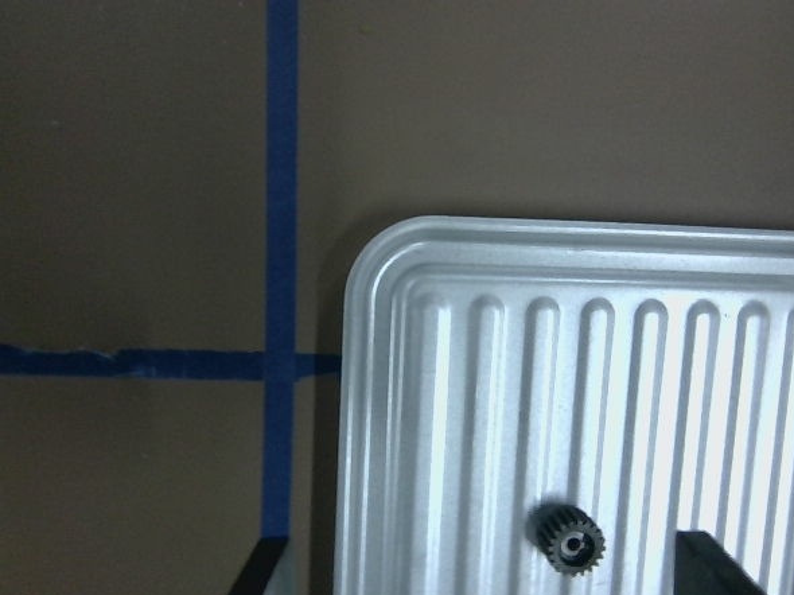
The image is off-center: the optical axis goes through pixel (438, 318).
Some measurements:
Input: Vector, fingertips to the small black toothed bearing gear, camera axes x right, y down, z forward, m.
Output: (0.036, 0.018, 0.061)
